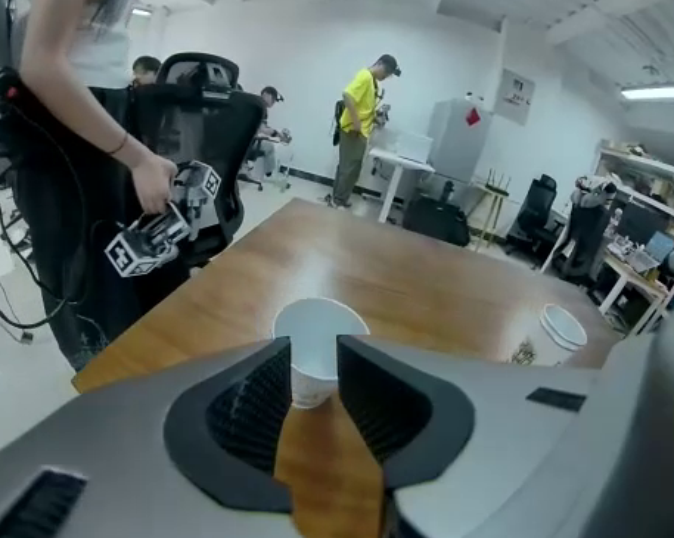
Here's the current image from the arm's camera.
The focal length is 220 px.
**Question:** Depth ordering question: the surface at <295, 131> in front of the surface at <502, 103> relative to the camera?
(A) Yes
(B) No
**Answer:** B

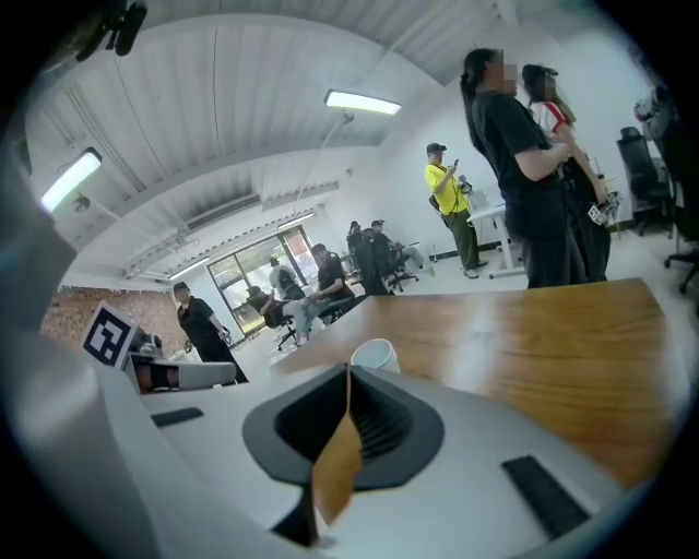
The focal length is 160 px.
**Question:** Depth ordering question: the surface at <390, 163> in front of the surface at <312, 206> relative to the camera?
(A) Yes
(B) No
**Answer:** A

